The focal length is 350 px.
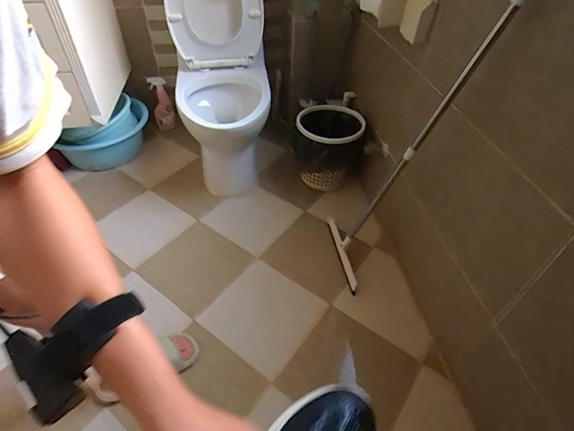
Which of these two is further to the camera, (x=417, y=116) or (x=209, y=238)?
(x=209, y=238)

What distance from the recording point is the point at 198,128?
121.4 cm

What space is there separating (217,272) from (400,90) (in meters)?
0.825

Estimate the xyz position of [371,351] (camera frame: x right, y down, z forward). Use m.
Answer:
(0.234, 0.376, 0.972)

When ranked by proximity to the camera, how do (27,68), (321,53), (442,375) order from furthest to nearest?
(321,53) → (442,375) → (27,68)

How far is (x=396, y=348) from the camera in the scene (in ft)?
3.156

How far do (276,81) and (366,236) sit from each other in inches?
34.74

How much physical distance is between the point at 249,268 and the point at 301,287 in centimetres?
18.6

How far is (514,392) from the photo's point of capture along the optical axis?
0.770 m

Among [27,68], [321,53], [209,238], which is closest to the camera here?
[27,68]

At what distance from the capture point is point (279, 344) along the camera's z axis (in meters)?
1.027

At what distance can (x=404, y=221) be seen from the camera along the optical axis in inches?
46.11

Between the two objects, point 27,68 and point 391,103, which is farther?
point 391,103

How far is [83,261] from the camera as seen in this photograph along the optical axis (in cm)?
26.6

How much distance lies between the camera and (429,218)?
43.24 inches

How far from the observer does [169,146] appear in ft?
5.318

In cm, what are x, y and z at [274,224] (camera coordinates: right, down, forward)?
(-4.7, 3.4, 130.1)

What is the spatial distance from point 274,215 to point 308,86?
2.054 feet

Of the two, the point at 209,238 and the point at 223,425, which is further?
the point at 209,238

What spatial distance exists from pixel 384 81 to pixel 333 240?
548 millimetres

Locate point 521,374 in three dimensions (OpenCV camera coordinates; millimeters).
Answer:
(503, 343, 763)

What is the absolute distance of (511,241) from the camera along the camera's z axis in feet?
3.050

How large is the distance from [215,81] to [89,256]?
121.7cm
